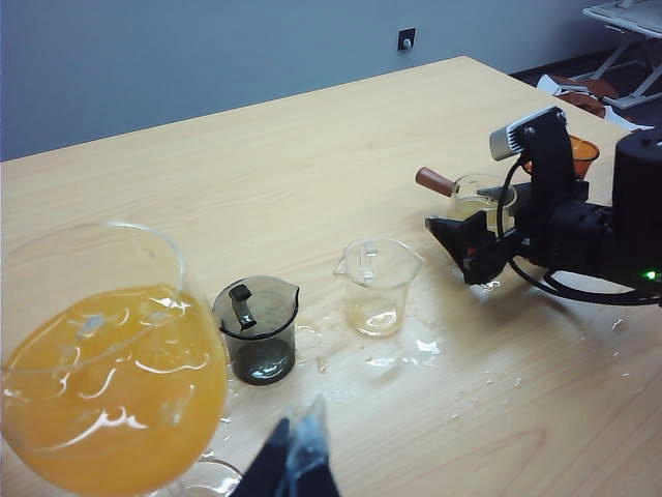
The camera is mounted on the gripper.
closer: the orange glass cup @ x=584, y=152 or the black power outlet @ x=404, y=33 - the orange glass cup
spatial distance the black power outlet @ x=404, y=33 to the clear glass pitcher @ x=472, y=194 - 193.5cm
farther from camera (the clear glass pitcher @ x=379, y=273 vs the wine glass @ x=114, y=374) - the clear glass pitcher
